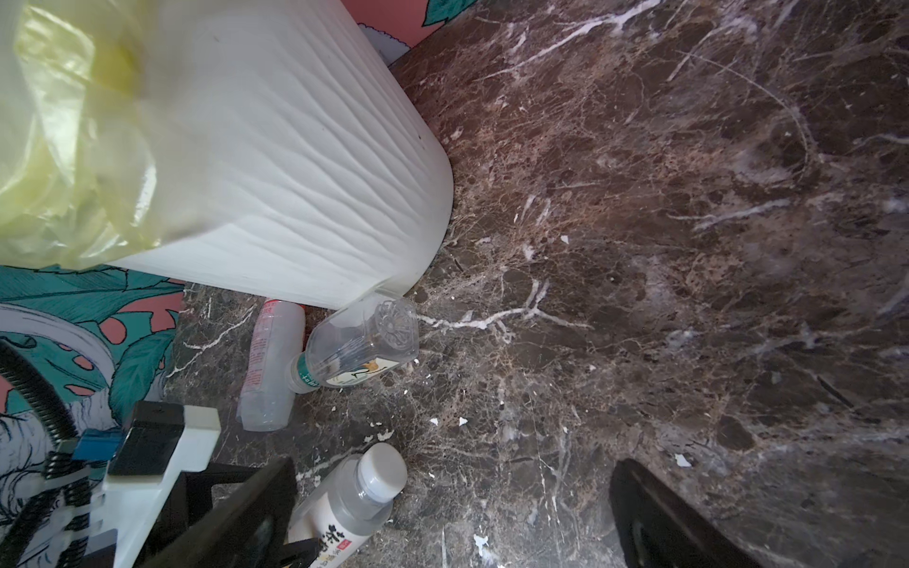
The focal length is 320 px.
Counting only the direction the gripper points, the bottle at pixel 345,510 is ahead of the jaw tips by 8.0 cm.
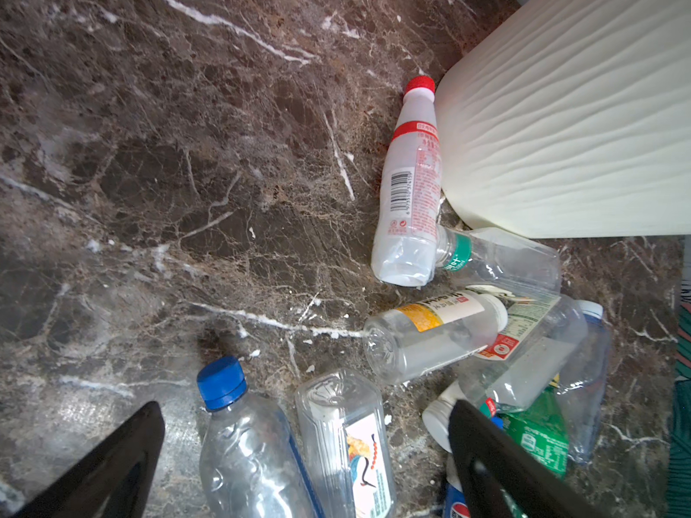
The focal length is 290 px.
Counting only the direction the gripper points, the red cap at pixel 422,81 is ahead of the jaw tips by 28.1 cm.
